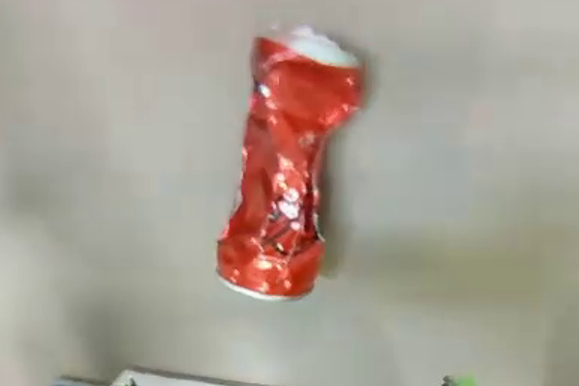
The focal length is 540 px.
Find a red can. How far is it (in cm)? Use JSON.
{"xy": [281, 183], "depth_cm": 25.4}
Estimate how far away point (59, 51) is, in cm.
33.7
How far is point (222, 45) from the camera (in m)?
0.293
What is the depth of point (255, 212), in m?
0.262
